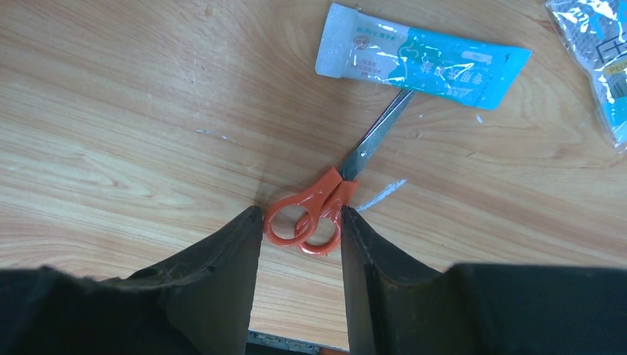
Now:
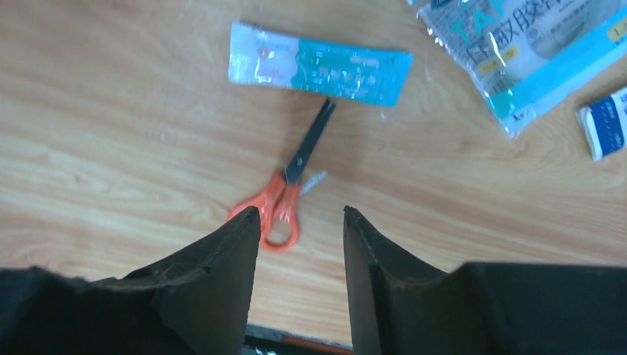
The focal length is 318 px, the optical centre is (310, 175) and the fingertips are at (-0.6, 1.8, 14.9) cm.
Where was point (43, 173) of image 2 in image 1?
[75, 175]
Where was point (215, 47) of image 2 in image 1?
[303, 33]
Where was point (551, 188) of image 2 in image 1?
out of view
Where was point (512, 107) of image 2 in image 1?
out of view
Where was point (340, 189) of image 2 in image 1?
[418, 198]
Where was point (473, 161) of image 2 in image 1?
[565, 170]
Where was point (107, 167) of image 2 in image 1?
[154, 170]
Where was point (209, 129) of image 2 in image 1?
[279, 128]
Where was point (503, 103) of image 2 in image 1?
[622, 109]
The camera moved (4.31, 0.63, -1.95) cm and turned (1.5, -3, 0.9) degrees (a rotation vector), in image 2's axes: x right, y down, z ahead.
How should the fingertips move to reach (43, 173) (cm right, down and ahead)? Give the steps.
Match in image 1: (75, 175)
Lens distortion: small
With the camera's turn undone = (75, 175) rotated by (-1.5, 3, -0.9) degrees = (100, 187)
Disparity in x = 100 − 43 = 57 px
Pixels from centre = 100 − 310 = -210 px
Depth = (focal length × move right − pixels from centre × move ahead) / disparity = (318 × 4.31 − (-210) × (-1.95)) / 57 = (1370.58 − 409.5) / 57 = 961.08 / 57 = 16.9 cm
Right of the camera ≈ -14.4 cm
Down from the camera ≈ -0.1 cm
From the fingertips = (right, down, depth) − fingertips = (-14.4, -0.1, 16.9) − (-0.6, 1.8, 14.9) = (-13.8, -1.9, 2.0) cm
Between the fingers? no
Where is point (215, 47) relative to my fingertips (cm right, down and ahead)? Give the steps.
Match in image 1: (303, 33)
Lens distortion: small
With the camera's turn undone = (303, 33) rotated by (-1.5, 3, -0.9) degrees = (317, 43)
Disparity in x = 317 − 215 = 102 px
Pixels from centre = 317 − 310 = 7 px
Depth = (focal length × move right − pixels from centre × move ahead) / disparity = (318 × 4.31 − 7 × (-1.95)) / 102 = (1370.58 − (-13.65)) / 102 = 1384.23 / 102 = 13.6 cm
Right of the camera = (x − centre x) × depth / focal length = (215 − 310) × 13.6 / 318 = -4.1 cm
Down from the camera = (y − centre y) × depth / focal length = (47 − 175) × 13.6 / 318 = -5.5 cm
From the fingertips = (right, down, depth) − fingertips = (-4.1, -5.5, 13.6) − (-0.6, 1.8, 14.9) = (-3.5, -7.3, -1.3) cm
Between the fingers? no
